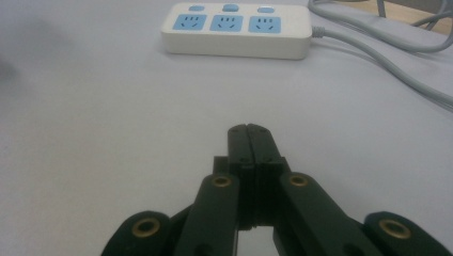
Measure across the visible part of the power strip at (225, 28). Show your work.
Real span ≈ 16.1 cm
Edge pixels: (162, 26), (311, 33)
Span in pixels = √((311 − 162)² + (33 − 26)²) = 149 px
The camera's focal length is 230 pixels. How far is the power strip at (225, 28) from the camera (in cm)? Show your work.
Depth = focal length × real span / span in pixels = 230 × 16.1 / 149 = 24.9 cm
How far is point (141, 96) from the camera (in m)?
0.234
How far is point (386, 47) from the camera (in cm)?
27.1
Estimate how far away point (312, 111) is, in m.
0.216
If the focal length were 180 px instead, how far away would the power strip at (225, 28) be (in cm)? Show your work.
Depth = focal length × real span / span in pixels = 180 × 16.1 / 149 = 19.4 cm
